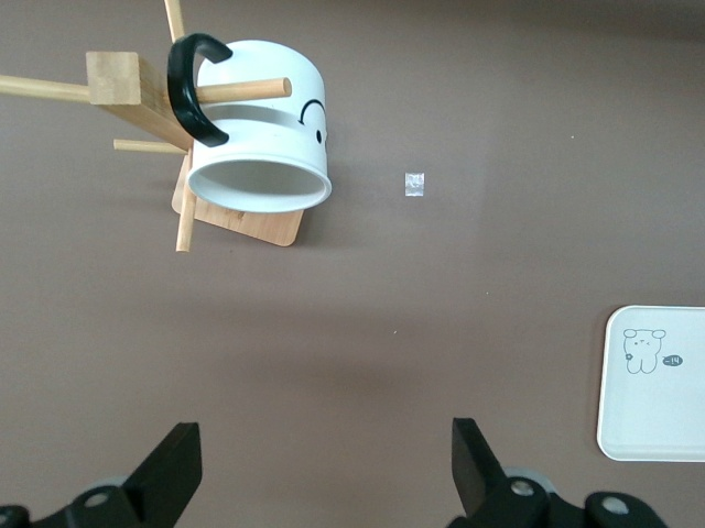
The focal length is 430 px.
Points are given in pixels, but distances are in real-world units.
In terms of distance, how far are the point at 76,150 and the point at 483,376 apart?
0.606m

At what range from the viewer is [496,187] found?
55.8 centimetres

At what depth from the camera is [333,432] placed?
22.82 inches

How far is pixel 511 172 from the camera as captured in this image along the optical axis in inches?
21.92

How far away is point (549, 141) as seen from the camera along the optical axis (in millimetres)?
555

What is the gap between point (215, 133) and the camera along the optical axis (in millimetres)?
244

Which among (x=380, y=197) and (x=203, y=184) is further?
(x=380, y=197)

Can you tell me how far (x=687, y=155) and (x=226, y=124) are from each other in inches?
23.89

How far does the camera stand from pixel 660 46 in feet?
1.795

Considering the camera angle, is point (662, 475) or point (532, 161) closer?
point (532, 161)

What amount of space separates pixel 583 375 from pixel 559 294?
0.121m

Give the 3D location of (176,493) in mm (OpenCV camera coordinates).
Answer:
(-55, 69, 130)

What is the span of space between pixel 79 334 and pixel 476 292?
527mm

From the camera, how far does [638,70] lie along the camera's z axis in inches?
21.63

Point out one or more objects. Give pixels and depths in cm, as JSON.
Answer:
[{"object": "white smiley mug", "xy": [261, 132], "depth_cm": 25.3}]

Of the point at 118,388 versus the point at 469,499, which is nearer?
the point at 469,499

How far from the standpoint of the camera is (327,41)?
1.754 ft

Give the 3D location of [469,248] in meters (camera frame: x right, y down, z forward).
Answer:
(0.150, -0.028, 0.564)
